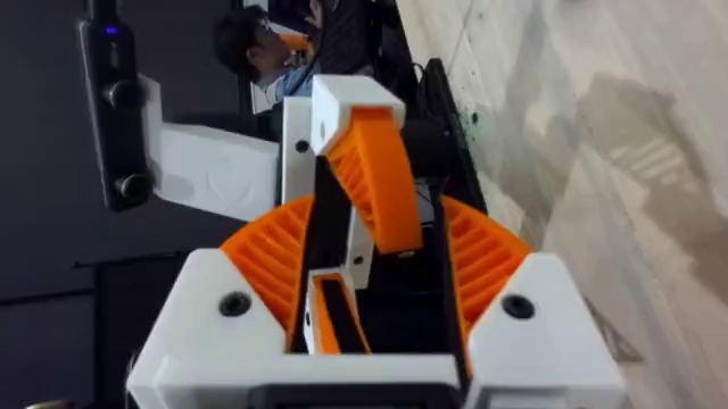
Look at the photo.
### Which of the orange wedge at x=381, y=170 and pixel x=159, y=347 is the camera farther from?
The orange wedge at x=381, y=170

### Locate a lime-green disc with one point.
Lime-green disc not visible

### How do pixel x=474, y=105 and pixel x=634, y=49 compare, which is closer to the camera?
Pixel x=634, y=49

